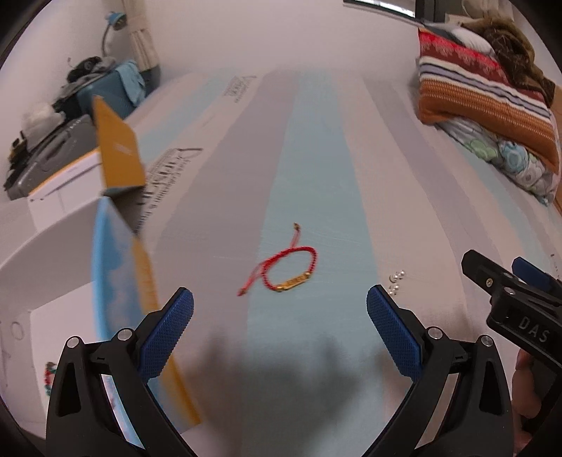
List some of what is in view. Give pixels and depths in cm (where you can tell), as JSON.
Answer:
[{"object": "white box", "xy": [42, 281]}, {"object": "striped mattress", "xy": [316, 158], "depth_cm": 40.4}]

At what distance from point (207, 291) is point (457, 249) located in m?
0.373

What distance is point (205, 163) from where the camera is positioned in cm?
40.2

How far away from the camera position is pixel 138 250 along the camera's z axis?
8.88 inches

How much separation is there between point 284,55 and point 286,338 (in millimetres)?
1103

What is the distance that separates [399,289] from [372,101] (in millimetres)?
718

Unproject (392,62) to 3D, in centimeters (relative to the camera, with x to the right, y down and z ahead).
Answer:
(55.5, -83.1, 70.5)

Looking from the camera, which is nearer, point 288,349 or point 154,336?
point 154,336

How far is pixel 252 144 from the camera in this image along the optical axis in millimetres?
445

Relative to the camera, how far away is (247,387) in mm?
168

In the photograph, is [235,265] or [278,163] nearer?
[235,265]

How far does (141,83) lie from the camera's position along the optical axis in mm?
732

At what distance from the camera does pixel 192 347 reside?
0.192m

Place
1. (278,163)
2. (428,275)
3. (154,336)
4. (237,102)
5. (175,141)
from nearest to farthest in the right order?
(154,336) → (428,275) → (278,163) → (175,141) → (237,102)

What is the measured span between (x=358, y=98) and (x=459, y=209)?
557 millimetres

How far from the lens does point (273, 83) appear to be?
72.0 centimetres

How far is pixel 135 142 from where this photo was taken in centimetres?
32.8

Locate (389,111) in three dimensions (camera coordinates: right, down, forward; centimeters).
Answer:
(38.9, -42.2, 60.5)
